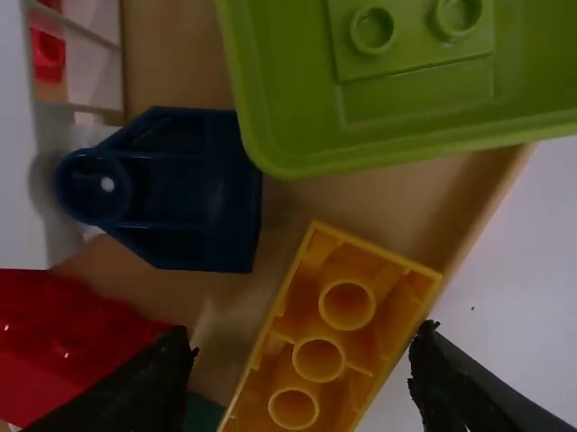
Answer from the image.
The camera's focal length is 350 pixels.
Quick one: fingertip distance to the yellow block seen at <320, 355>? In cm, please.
about 0.9 cm
